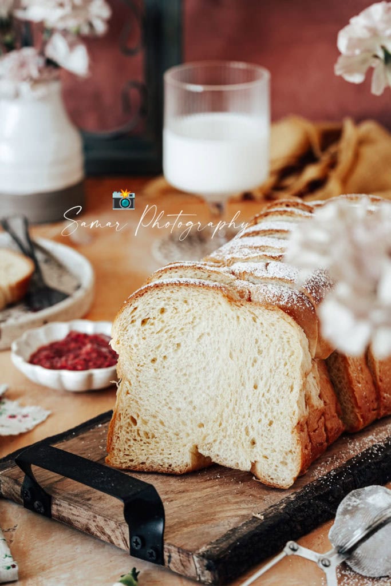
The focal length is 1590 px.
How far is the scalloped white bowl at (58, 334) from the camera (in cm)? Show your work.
Edge pixels: (13, 365), (115, 365)
True size ≈ 7.4 cm
Size in pixels = 115 - 13 = 102 px
Distance = focal length · true size / size in pixels = 1590 · 7.4 / 102 = 115.4 cm
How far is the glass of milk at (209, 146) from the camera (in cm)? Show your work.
Edge pixels: (219, 61), (219, 212)
True size ≈ 13.2 cm
Size in pixels = 212 - 61 = 151 px
Distance = focal length · true size / size in pixels = 1590 · 13.2 / 151 = 139.0 cm
